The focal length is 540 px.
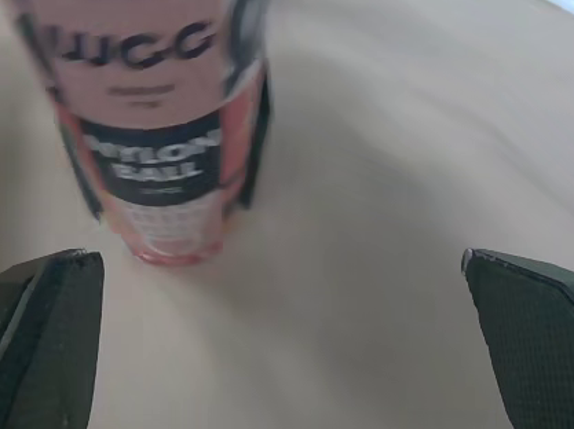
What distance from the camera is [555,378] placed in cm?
7.9

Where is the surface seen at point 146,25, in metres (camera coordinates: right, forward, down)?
(-0.029, 0.109, -0.039)

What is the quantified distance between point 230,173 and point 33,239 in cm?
10.2

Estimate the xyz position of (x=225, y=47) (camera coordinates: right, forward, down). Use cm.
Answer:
(-1.4, 12.4, -3.9)

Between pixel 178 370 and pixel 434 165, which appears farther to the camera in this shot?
pixel 434 165

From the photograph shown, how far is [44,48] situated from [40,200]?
0.14m

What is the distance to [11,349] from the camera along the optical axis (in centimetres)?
6.0

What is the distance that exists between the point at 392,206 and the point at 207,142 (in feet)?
0.41

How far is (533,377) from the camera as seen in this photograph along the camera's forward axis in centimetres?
8.5

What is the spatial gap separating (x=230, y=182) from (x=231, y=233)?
0.06 meters

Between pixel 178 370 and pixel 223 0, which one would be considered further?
pixel 178 370

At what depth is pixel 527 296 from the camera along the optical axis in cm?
8.7

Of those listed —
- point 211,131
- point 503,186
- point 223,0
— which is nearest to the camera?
point 223,0

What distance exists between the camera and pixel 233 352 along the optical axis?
18.9 centimetres

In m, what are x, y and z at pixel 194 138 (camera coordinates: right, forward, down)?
(-0.025, 0.146, -0.021)

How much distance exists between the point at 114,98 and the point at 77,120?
0.02 meters

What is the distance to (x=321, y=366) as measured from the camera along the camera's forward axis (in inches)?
7.36

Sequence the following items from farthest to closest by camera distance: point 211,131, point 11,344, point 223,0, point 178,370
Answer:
point 178,370
point 211,131
point 223,0
point 11,344

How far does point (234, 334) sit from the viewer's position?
19.5 cm

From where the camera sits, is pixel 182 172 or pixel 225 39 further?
pixel 182 172

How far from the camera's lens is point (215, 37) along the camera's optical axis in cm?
12.0

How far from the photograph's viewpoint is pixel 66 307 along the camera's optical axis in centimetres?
7.4

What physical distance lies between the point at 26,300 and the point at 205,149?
9.2cm
